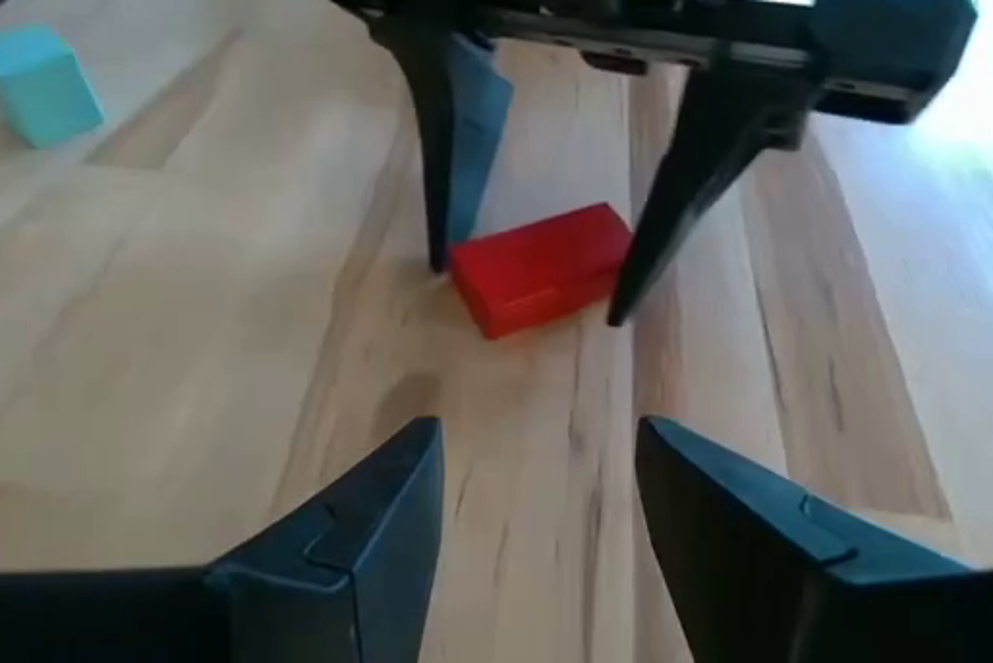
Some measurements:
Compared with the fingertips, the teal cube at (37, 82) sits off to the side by 7.0 inches left.
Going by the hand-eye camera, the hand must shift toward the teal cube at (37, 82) up.
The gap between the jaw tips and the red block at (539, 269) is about 3.9 inches.
